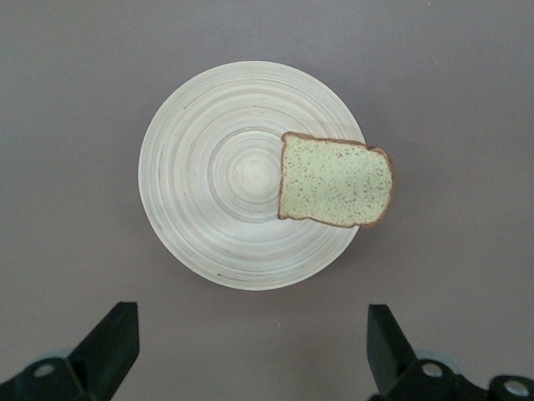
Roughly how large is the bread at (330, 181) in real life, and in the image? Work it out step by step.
Real size: about 13.9 cm
Edges: (281, 175), (391, 190)
Apparent size = sqrt((391 - 281)^2 + (190 - 175)^2) = 111 px
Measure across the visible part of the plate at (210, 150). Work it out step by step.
Real size: about 29.9 cm
Edges: (243, 288), (256, 61)
Apparent size = sqrt((256 - 243)^2 + (288 - 61)^2) = 227 px
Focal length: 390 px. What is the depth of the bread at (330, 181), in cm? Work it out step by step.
Depth = focal length * real size / apparent size = 390 * 13.9 / 111 = 48.8 cm
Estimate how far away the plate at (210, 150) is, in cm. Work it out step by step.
Depth = focal length * real size / apparent size = 390 * 29.9 / 227 = 51.4 cm
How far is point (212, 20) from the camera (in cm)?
50.5
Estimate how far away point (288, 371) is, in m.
0.581
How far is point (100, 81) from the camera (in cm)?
51.9
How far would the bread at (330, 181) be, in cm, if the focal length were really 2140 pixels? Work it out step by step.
Depth = focal length * real size / apparent size = 2140 * 13.9 / 111 = 268.0 cm
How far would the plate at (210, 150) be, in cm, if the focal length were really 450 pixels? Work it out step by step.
Depth = focal length * real size / apparent size = 450 * 29.9 / 227 = 59.3 cm
